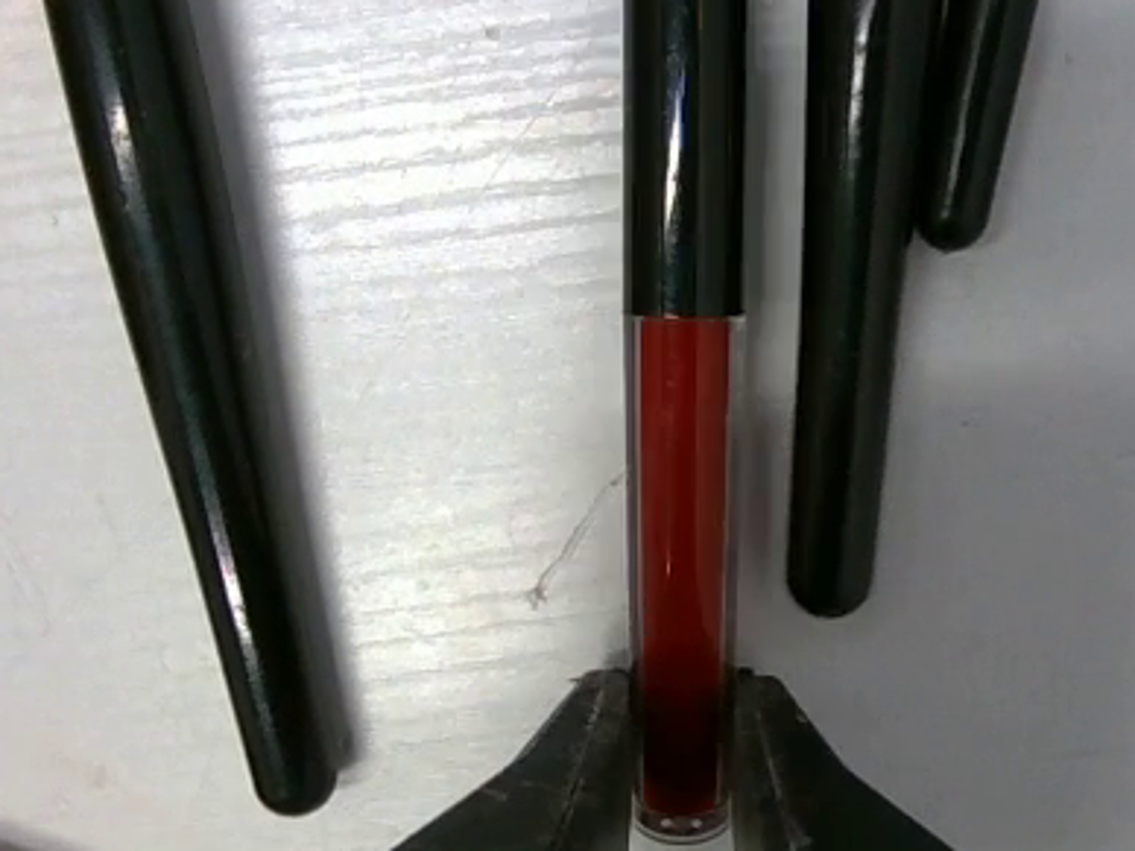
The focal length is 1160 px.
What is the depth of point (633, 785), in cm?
14.3
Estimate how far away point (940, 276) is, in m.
0.132
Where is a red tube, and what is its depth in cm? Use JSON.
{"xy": [680, 355], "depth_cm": 12.7}
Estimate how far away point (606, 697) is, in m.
0.132
